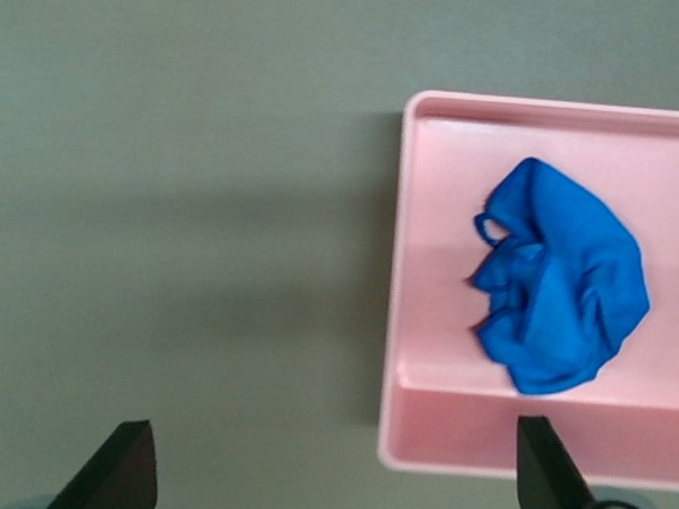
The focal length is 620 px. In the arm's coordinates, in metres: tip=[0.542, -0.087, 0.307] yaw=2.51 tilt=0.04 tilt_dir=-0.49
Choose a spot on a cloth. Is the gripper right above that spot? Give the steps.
Cloth: at (563, 283)
Going straight down, the gripper lands at: (375, 232)
Error right in the picture ≈ 0.134 m
Error up in the picture ≈ -0.029 m
Picture right, in the arm's axes = (cos(yaw), sin(yaw)) = (cos(2.51), sin(2.51)) = (-0.807, 0.590)
Picture up, in the arm's axes = (-sin(yaw), cos(yaw)) = (-0.590, -0.807)
Move = error right * picture right + error up * picture up = 0.134 * (-0.807, 0.590) + (-0.029) * (-0.590, -0.807) = (-0.091, 0.102) m
Goal = tip + move = (0.542, -0.087) + (-0.091, 0.102) = (0.451, 0.015) m
Length of the move = sqrt((-0.091)^2 + 0.102^2) = 0.137 m
Lined up (within 0.02 m)? 0.137 >= 0.02, so no
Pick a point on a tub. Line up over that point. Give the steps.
Tub: at (413, 433)
Going straight down, the gripper lands at: (375, 232)
Error right in the picture ≈ 0.027 m
Error up in the picture ≈ -0.135 m
Picture right, in the arm's axes = (cos(yaw), sin(yaw)) = (cos(2.51), sin(2.51)) = (-0.807, 0.590)
Picture up, in the arm's axes = (-sin(yaw), cos(yaw)) = (-0.590, -0.807)
Move = error right * picture right + error up * picture up = 0.027 * (-0.807, 0.590) + (-0.135) * (-0.590, -0.807) = (0.058, 0.125) m
Goal = tip + move = (0.542, -0.087) + (0.058, 0.125) = (0.600, 0.038) m
Length of the move = sqrt(0.058^2 + 0.125^2) = 0.138 m
Lined up before moving (within 0.02 m)? 0.138 >= 0.02, so no
